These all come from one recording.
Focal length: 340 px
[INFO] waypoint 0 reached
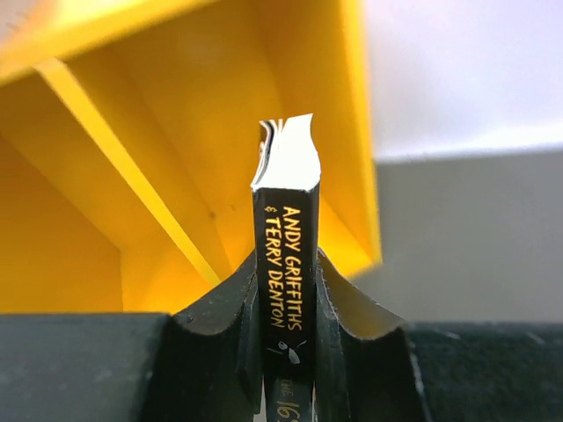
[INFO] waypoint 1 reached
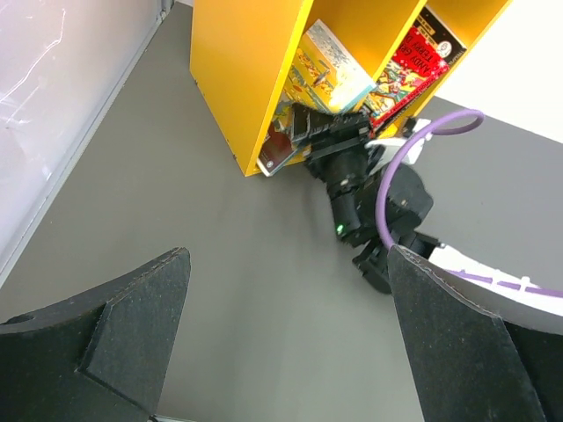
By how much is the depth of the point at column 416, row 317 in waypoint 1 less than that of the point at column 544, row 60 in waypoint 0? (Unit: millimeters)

300 mm

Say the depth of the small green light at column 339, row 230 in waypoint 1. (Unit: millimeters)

About 415 mm

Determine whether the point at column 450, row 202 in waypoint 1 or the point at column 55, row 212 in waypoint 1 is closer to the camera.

The point at column 55, row 212 in waypoint 1

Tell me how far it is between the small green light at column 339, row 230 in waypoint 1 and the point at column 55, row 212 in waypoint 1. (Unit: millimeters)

About 354 mm

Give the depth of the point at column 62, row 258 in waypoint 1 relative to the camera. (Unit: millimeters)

About 404 mm

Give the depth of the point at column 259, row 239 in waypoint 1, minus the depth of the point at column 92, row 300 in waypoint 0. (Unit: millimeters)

87 mm

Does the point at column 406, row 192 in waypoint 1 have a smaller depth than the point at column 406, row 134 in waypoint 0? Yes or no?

Yes

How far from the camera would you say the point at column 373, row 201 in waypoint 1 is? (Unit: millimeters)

About 363 mm

